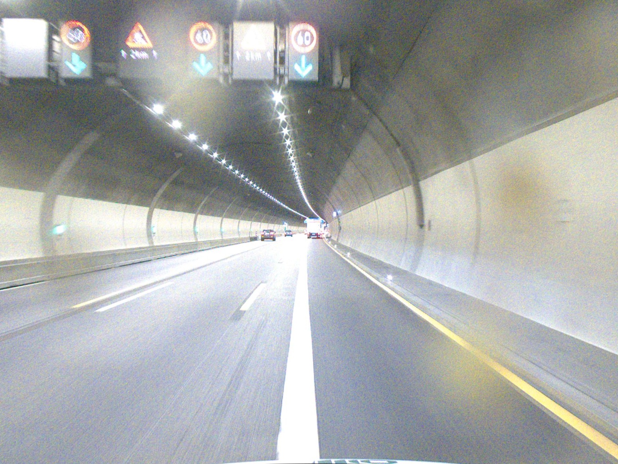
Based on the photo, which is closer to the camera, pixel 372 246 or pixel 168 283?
pixel 168 283

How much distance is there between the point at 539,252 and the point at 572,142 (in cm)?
215

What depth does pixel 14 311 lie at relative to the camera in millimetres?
11872

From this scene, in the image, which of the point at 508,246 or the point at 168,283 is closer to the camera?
the point at 508,246

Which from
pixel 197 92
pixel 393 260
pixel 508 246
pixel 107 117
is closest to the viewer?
pixel 508 246

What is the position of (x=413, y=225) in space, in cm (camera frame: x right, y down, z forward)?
(388, -24, 2307)

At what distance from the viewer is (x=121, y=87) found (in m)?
17.2

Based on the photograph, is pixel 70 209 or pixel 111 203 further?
pixel 111 203

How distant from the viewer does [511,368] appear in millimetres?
7064

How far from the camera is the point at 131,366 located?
7.04m

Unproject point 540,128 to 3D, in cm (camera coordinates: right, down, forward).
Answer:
(377, -161, 1010)

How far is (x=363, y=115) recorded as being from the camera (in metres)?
23.1

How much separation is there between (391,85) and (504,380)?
11892 mm

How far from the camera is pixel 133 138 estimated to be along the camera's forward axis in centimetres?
3557

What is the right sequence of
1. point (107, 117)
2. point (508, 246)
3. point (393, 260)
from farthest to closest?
point (107, 117) > point (393, 260) > point (508, 246)

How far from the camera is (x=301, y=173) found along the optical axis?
68621mm

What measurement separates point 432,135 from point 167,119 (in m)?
22.3

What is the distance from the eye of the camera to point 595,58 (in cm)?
781

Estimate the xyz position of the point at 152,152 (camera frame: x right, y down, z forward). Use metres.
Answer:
(-10.23, -4.94, 40.78)

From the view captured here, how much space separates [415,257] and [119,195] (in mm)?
25974

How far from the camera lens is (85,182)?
34598 mm

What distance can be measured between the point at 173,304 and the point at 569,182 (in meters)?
7.93

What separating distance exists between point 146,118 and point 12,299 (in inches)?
834
